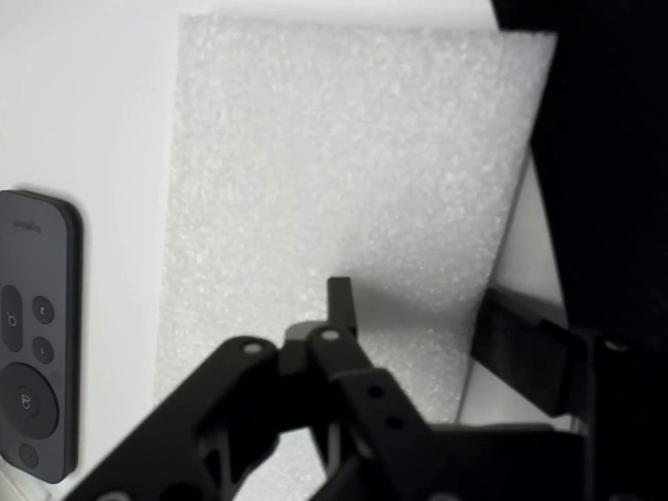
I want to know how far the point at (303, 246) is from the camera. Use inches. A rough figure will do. Around 7 in.
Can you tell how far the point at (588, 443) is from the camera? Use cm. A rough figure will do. Close to 8 cm.
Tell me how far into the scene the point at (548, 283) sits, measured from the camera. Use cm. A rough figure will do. Its depth is about 16 cm.
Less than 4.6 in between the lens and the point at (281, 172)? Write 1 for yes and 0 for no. 0
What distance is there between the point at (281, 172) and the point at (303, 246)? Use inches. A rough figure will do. Best guess: 1 in.
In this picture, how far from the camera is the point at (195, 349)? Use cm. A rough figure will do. That's 20 cm.
